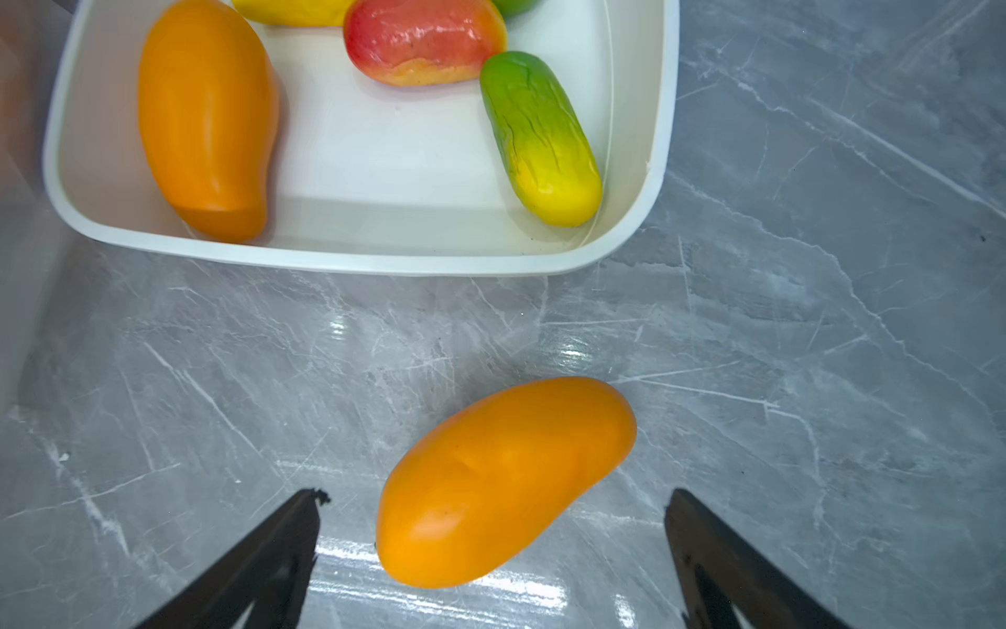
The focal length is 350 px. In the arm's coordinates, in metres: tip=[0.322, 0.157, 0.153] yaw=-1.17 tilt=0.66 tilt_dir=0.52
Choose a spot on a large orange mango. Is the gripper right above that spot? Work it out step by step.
Large orange mango: pixel (490, 477)
Where the gripper would land: (508, 451)
Offset right in the image ~ -0.008 m
Offset up in the image ~ -0.012 m
Image right, in the arm's axes = (cos(yaw), sin(yaw)) = (cos(-1.17), sin(-1.17)) = (0.390, -0.921)
Image up, in the arm's axes = (-sin(yaw), cos(yaw)) = (0.921, 0.390)
Move = offset right * image right + offset up * image up = -0.008 * (0.390, -0.921) + (-0.012) * (0.921, 0.390) = (-0.014, 0.003) m
Goal = tip + move = (0.322, 0.157) + (-0.014, 0.003) = (0.308, 0.160) m
Length of the move = sqrt((-0.014)**2 + 0.003**2) = 0.014 m
Lined up (within 0.02 m)? 0.014 < 0.02, so yes
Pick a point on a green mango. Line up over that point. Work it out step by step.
Green mango: pixel (546, 153)
Where the gripper would land: (508, 451)
Offset right in the image ~ 0.023 m
Offset up in the image ~ 0.159 m
Image right, in the arm's axes = (cos(yaw), sin(yaw)) = (cos(-1.17), sin(-1.17)) = (0.390, -0.921)
Image up, in the arm's axes = (-sin(yaw), cos(yaw)) = (0.921, 0.390)
Move = offset right * image right + offset up * image up = 0.023 * (0.390, -0.921) + 0.159 * (0.921, 0.390) = (0.155, 0.041) m
Goal = tip + move = (0.322, 0.157) + (0.155, 0.041) = (0.477, 0.198) m
Length of the move = sqrt(0.155**2 + 0.041**2) = 0.160 m
Lined up already (within 0.02 m)? 0.160 >= 0.02, so no
